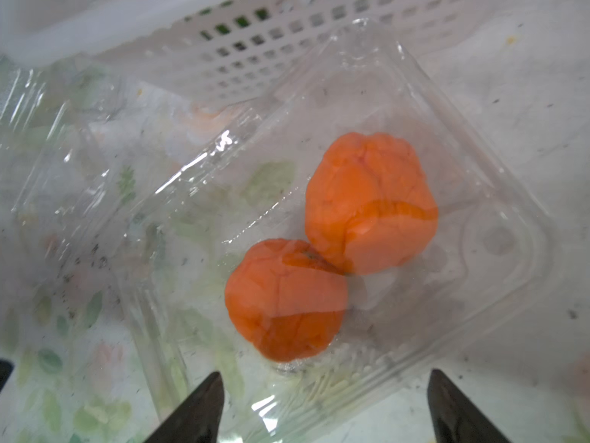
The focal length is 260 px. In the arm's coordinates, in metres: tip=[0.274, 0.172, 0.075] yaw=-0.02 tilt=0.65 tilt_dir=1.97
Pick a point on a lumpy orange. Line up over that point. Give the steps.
Lumpy orange: pixel (372, 212)
Where the gripper would land: (356, 337)
Offset right in the picture ≈ 0.016 m
Offset up in the picture ≈ 0.062 m
Picture right, in the arm's axes = (cos(yaw), sin(yaw)) = (cos(-0.02), sin(-0.02)) = (1.000, -0.020)
Picture up, in the arm's axes = (-sin(yaw), cos(yaw)) = (0.020, 1.000)
Move = offset right × picture right + offset up × picture up = 0.016 × (1.000, -0.020) + 0.062 × (0.020, 1.000) = (0.017, 0.062) m
Goal = tip + move = (0.274, 0.172) + (0.017, 0.062) = (0.291, 0.234) m
Length of the move = √(0.017² + 0.062²) = 0.064 m
Already lined up (within 0.02 m)? 0.064 ≥ 0.02, so no
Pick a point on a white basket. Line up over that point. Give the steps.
White basket: pixel (214, 57)
Where the gripper would land: (356, 337)
Offset right in the picture ≈ -0.065 m
Offset up in the picture ≈ 0.143 m
Picture right, in the arm's axes = (cos(yaw), sin(yaw)) = (cos(-0.02), sin(-0.02)) = (1.000, -0.020)
Picture up, in the arm's axes = (-sin(yaw), cos(yaw)) = (0.020, 1.000)
Move = offset right × picture right + offset up × picture up = -0.065 × (1.000, -0.020) + 0.143 × (0.020, 1.000) = (-0.062, 0.144) m
Goal = tip + move = (0.274, 0.172) + (-0.062, 0.144) = (0.212, 0.316) m
Length of the move = √((-0.062)² + 0.144²) = 0.157 m
Already lined up (within 0.02 m)? 0.157 ≥ 0.02, so no
